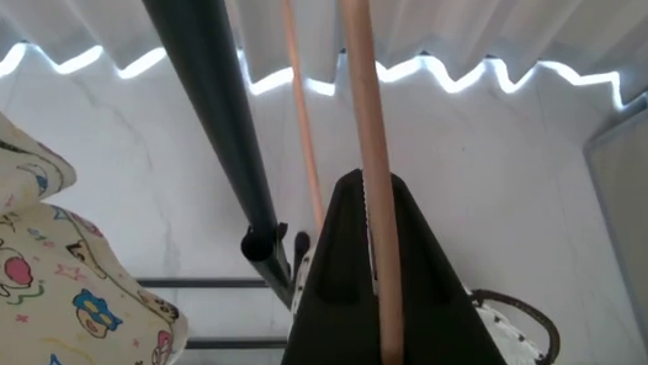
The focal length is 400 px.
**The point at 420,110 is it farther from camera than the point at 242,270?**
Yep

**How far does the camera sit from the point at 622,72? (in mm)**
1147 mm

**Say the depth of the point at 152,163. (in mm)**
1107 mm

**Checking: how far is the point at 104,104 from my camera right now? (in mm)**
1151 mm

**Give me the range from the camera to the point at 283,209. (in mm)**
1085 mm

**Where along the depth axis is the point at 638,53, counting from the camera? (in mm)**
1056 mm

